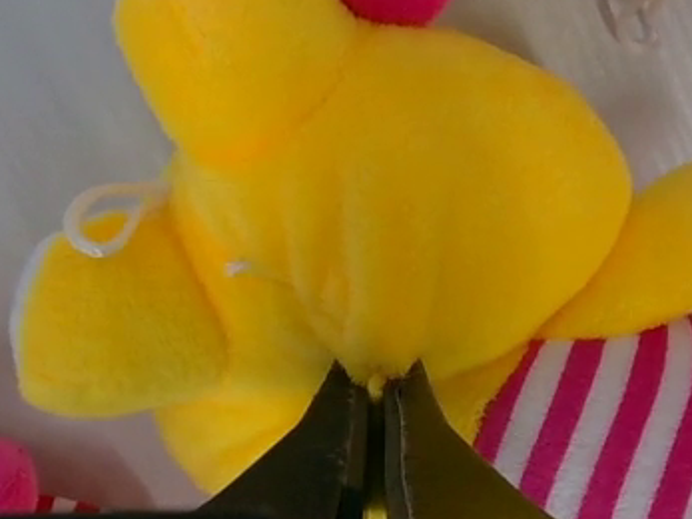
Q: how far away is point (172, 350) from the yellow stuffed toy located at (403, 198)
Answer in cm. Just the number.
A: 5.0
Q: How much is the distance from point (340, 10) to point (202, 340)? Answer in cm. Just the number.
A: 6.2
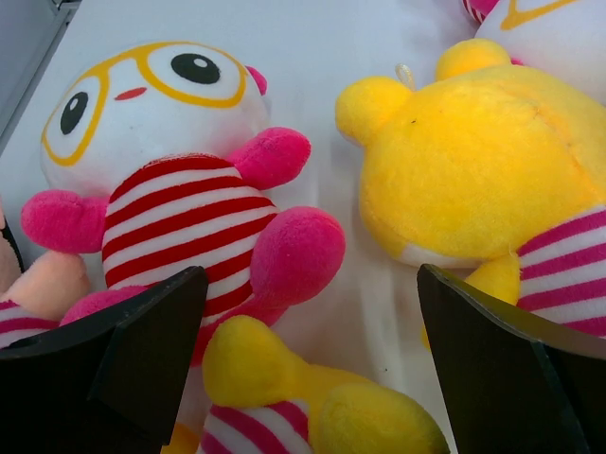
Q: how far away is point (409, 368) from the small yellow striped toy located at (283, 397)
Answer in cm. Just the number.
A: 7.9
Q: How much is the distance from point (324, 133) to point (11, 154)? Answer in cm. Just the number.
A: 23.3
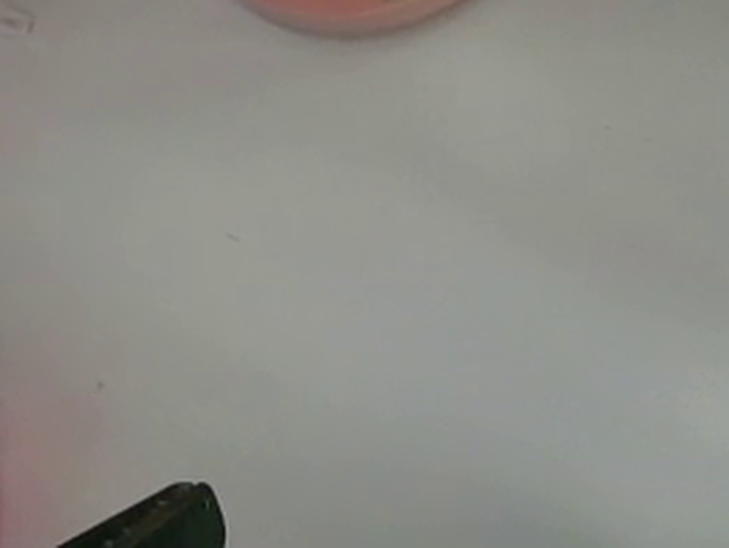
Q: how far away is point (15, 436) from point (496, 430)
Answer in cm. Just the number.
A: 21.5
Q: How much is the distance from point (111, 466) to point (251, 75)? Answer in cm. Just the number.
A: 17.7
